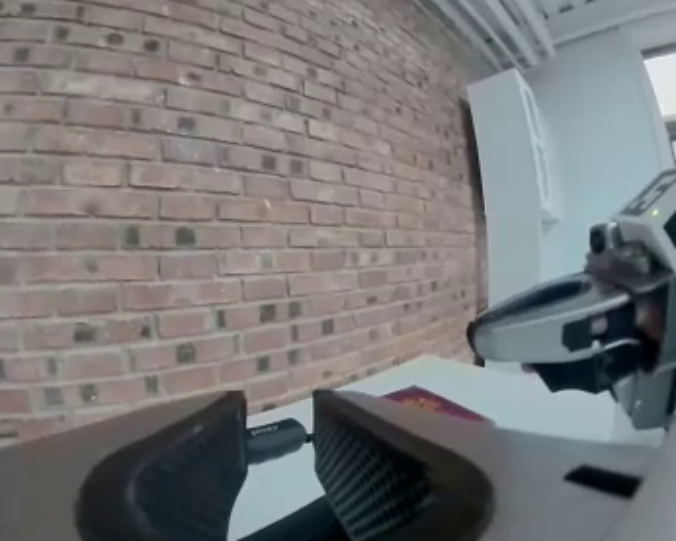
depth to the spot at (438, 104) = 121.9 centimetres.
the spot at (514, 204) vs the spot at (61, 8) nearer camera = The spot at (61, 8).
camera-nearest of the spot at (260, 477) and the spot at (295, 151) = The spot at (260, 477).
